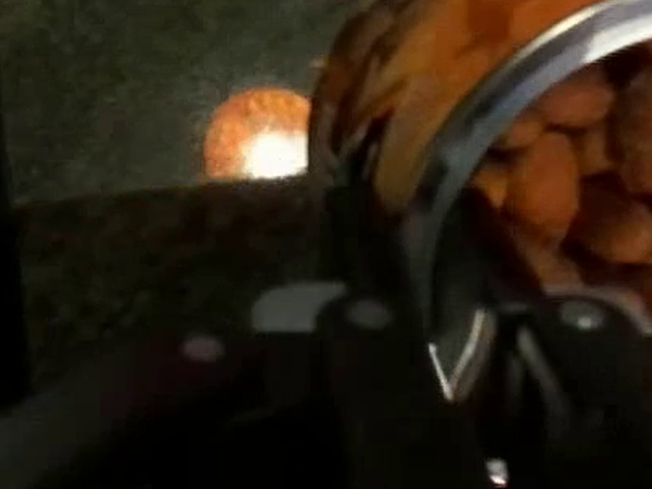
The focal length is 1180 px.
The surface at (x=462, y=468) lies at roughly 9.9 cm from the camera.
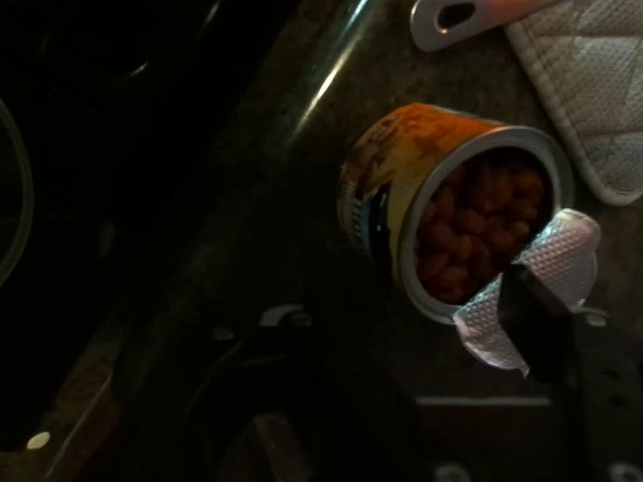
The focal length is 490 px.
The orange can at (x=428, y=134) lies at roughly 19.4 cm from the camera.
